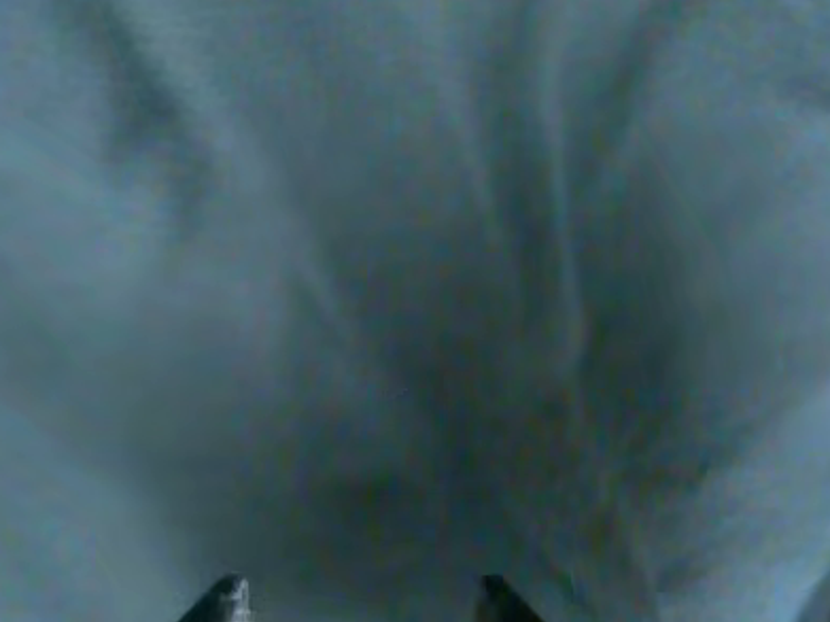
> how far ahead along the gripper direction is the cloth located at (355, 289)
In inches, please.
Approx. 2.4 inches
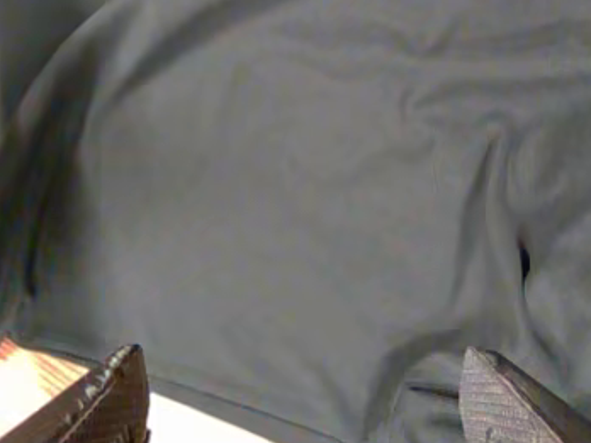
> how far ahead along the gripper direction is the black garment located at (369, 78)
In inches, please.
Approx. 9.3 inches
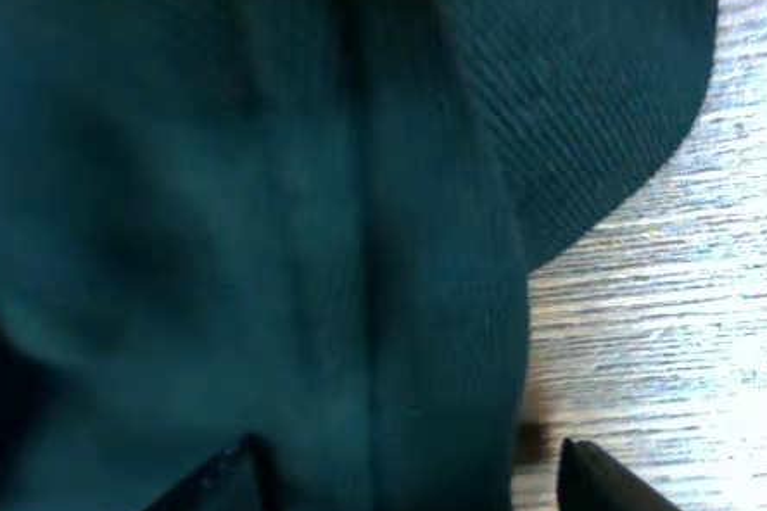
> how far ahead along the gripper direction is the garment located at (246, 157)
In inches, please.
Approx. 0.7 inches
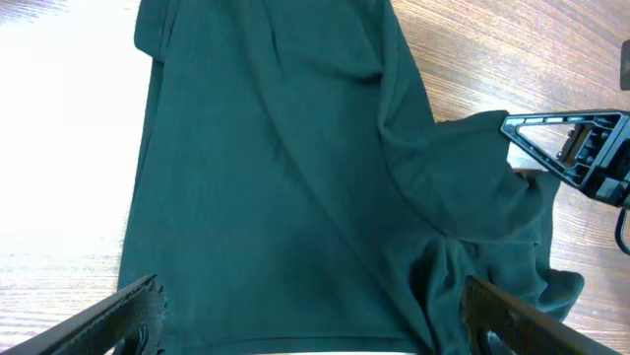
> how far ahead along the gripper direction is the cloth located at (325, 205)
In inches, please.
Approx. 7.6 inches
